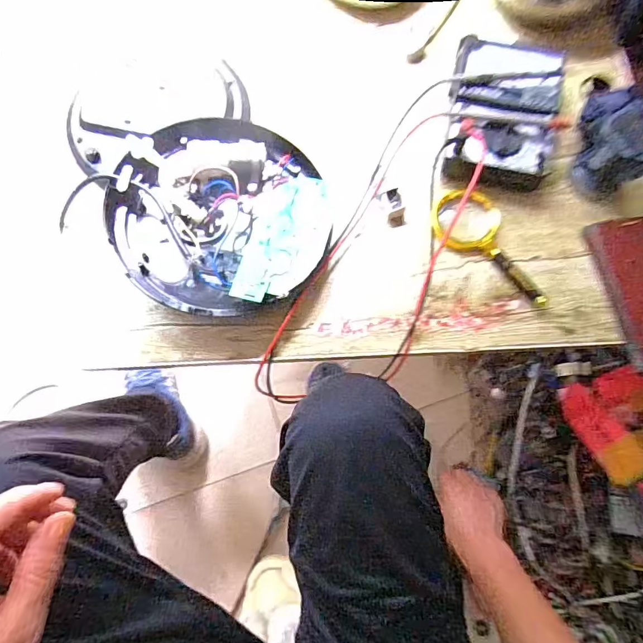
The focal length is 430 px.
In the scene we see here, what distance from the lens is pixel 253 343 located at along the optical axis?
0.433 meters

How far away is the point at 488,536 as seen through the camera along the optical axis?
54.4 cm

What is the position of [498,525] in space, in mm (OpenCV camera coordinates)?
(234, 270, 562)

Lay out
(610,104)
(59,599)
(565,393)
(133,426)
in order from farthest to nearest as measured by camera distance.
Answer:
(565,393) > (133,426) > (610,104) > (59,599)

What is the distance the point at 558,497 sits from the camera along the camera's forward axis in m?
0.705

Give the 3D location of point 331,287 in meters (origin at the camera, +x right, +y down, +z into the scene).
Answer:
(0.011, -0.036, 0.454)

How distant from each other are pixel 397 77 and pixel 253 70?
180 mm

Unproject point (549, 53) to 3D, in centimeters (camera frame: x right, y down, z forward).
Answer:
(25.3, -29.7, 47.2)

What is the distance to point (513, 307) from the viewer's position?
436mm

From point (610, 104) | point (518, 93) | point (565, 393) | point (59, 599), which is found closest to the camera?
point (59, 599)

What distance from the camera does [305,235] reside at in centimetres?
42.0

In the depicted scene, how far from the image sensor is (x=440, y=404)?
0.883 meters

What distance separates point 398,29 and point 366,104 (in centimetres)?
12.9

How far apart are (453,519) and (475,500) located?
0.040m

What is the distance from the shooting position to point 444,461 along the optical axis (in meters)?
0.850

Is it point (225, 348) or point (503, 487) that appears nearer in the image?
point (225, 348)

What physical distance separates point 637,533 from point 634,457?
12.9 cm

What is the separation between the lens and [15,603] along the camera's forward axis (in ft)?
0.808

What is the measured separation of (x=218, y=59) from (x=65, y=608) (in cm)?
59.9

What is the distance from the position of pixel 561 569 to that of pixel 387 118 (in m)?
0.764

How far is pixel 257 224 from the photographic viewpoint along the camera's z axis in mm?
434

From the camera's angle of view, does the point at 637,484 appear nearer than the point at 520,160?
No

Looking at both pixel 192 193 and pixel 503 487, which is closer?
pixel 192 193
